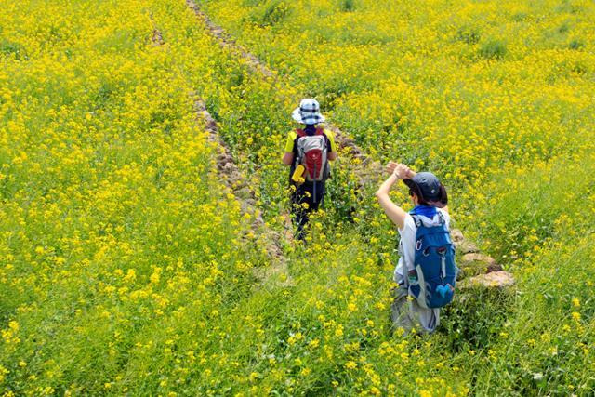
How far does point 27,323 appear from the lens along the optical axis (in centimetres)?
342

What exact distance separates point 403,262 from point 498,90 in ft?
26.2

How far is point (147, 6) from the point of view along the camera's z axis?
1556 centimetres

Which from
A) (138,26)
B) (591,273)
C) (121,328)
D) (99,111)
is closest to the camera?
(121,328)

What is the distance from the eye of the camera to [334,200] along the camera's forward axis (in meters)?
6.70

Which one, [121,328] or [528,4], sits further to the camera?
[528,4]

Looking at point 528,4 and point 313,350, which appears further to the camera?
point 528,4

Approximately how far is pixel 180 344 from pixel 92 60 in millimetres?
8183

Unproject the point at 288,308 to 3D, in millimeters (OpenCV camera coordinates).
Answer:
(-72, 899, 3967)

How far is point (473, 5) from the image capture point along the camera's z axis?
17.8 metres

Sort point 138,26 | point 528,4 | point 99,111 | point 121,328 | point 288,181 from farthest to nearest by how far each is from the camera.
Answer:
point 528,4
point 138,26
point 99,111
point 288,181
point 121,328

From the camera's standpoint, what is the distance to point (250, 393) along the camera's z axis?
10.3 feet

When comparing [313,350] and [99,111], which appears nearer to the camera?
[313,350]

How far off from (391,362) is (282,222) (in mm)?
2463

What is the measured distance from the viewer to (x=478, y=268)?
473 cm

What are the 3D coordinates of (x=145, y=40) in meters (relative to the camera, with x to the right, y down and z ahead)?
(-3.77, -3.92, 12.01)

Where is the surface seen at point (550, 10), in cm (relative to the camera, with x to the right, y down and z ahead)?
(930, -689, 1777)

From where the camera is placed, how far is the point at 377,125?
8.73m

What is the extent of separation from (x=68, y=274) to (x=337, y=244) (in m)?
2.60

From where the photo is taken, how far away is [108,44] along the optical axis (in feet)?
36.6

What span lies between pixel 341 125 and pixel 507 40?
8316 millimetres

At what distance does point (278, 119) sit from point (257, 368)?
19.5ft

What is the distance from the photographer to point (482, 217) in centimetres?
611
